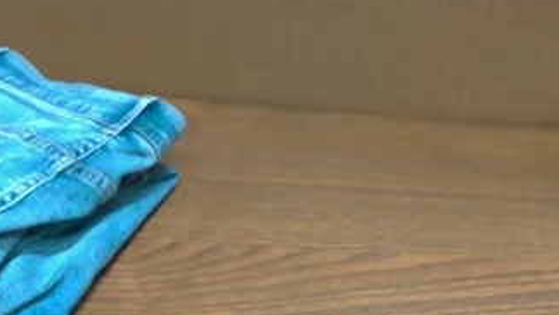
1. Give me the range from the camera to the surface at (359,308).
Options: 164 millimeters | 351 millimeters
351 millimeters
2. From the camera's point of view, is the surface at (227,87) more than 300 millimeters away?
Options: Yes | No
Yes
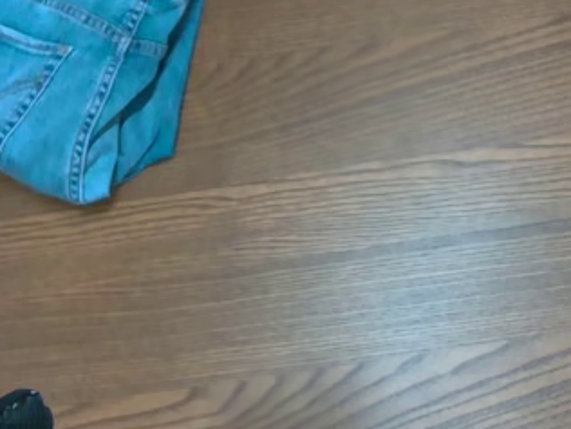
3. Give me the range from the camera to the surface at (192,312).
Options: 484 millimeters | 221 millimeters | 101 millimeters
484 millimeters
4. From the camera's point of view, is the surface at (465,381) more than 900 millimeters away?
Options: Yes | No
No
